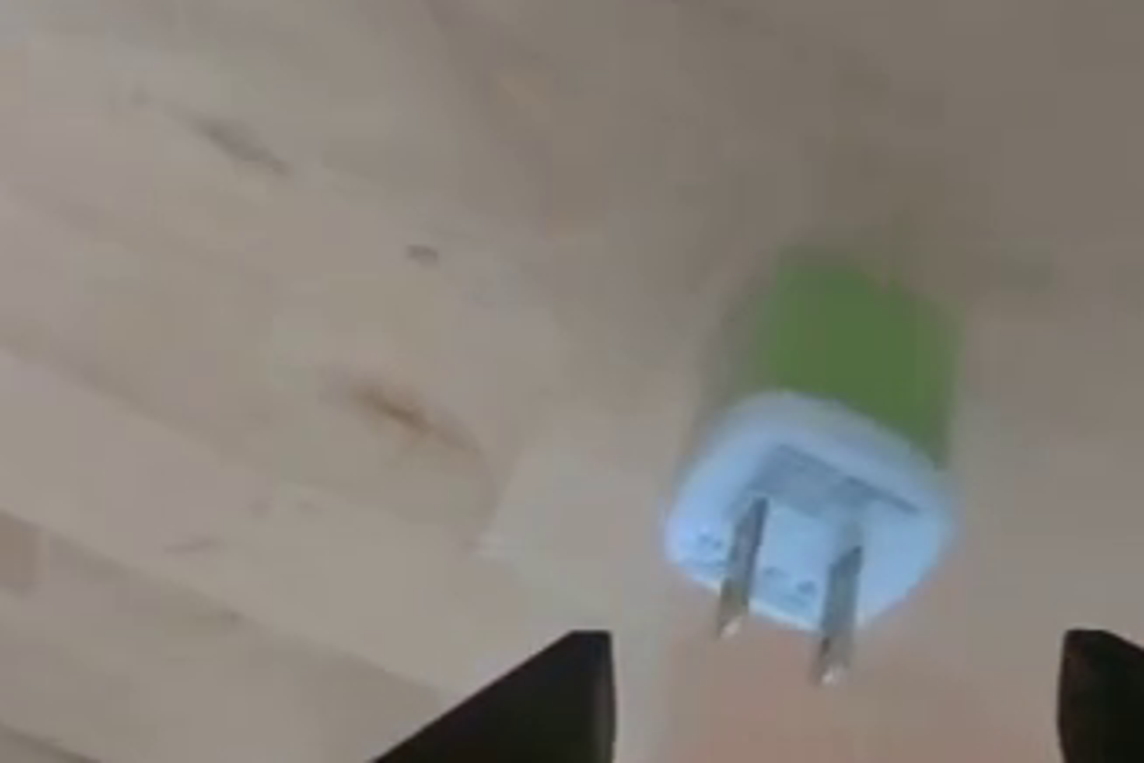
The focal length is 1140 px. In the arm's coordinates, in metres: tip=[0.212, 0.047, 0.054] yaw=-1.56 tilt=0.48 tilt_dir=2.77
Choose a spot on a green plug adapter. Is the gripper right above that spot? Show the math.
Green plug adapter: pixel (820, 477)
Going straight down, the gripper lands at: (870, 462)
Error right in the picture: about -0.006 m
Error up in the picture: about -0.002 m
Picture right, in the arm's axes = (cos(yaw), sin(yaw)) = (cos(-1.56), sin(-1.56)) = (0.011, -1.000)
Picture up, in the arm's axes = (-sin(yaw), cos(yaw)) = (1.000, 0.011)
Move = error right * picture right + error up * picture up = -0.006 * (0.011, -1.000) + (-0.002) * (1.000, 0.011) = (-0.002, 0.006) m
Target = tip + move = (0.212, 0.047) + (-0.002, 0.006) = (0.210, 0.053) m
Length of the move = sqrt((-0.002)^2 + 0.006^2) = 0.006 m
Lined up (within 0.02 m)? 0.006 < 0.02, so yes
